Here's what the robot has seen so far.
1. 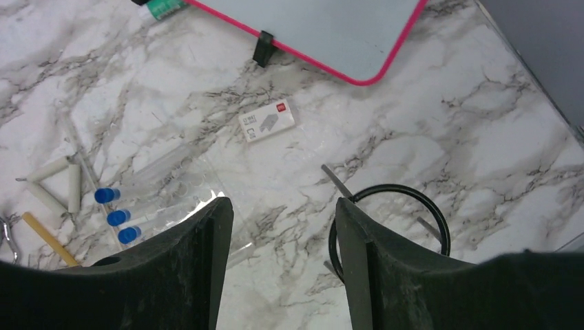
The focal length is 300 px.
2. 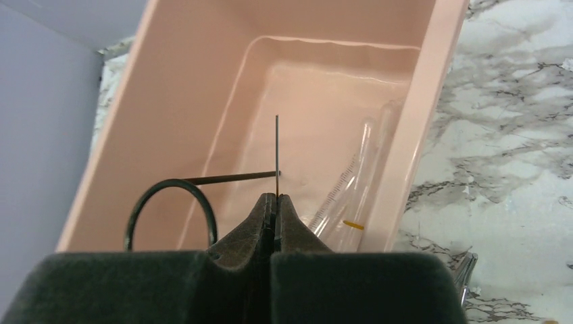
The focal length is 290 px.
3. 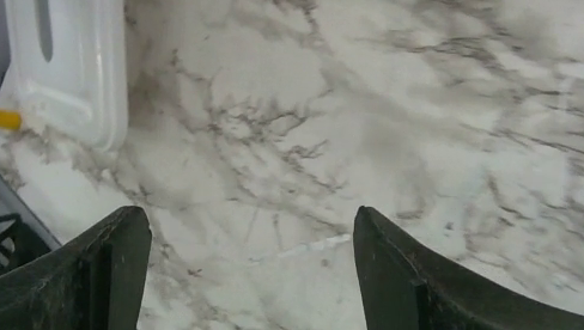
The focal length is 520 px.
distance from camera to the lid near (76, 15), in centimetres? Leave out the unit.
36.7

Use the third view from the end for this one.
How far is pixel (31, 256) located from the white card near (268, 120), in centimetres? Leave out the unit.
31.9

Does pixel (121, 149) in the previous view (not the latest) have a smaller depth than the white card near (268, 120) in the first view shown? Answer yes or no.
Yes.

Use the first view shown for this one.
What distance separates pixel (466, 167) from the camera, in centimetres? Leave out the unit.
32.1

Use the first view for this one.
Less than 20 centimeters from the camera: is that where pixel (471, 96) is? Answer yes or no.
No.

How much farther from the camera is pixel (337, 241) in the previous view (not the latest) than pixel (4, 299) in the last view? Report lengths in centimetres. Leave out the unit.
18.2

